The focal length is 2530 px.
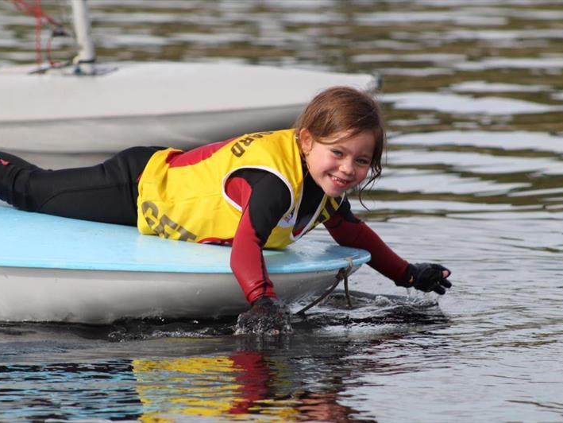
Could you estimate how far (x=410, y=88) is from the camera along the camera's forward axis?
902 inches

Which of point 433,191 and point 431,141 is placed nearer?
point 433,191

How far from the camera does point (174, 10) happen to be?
36587 millimetres

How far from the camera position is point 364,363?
9.02 m

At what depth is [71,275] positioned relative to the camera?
32.0ft

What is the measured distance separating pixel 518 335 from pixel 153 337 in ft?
4.63

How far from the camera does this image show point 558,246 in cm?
1272

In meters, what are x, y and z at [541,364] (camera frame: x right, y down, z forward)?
(0.93, 0.54, 9.01)

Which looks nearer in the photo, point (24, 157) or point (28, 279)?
point (28, 279)

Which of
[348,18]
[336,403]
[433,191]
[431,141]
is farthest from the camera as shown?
[348,18]

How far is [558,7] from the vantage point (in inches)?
1418

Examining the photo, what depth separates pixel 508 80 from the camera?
2359 cm

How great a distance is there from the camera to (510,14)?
1353 inches

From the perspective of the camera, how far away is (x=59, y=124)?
1627 cm

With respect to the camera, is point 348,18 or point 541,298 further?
point 348,18

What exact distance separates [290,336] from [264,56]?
55.7 ft

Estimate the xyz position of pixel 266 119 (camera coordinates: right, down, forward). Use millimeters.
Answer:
(-97, -590, 16281)

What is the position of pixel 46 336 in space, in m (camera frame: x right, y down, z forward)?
(-0.91, 0.48, 9.76)

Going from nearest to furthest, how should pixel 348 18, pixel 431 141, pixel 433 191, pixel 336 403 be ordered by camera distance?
pixel 336 403
pixel 433 191
pixel 431 141
pixel 348 18

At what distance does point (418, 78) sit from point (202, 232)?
1417cm

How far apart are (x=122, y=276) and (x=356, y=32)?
21.9 m

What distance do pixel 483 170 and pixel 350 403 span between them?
861cm

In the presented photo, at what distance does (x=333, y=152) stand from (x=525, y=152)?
8.63 metres
